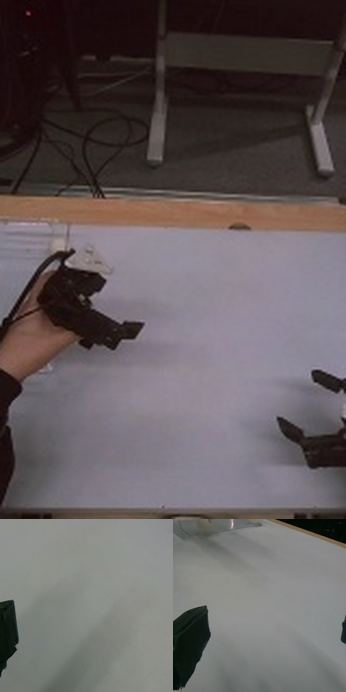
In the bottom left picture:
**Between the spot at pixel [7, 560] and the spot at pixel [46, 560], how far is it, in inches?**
Best guess: 2.2 inches.

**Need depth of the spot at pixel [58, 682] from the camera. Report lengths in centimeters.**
The camera is 20.0 centimeters from the spot at pixel [58, 682].

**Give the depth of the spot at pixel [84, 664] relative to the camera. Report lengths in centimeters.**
I'd say 21.0 centimeters.

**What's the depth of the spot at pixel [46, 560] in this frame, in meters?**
Roughly 0.271 meters from the viewpoint.

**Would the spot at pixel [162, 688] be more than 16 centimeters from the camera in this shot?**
Yep.

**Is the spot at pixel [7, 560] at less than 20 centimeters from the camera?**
Nope.

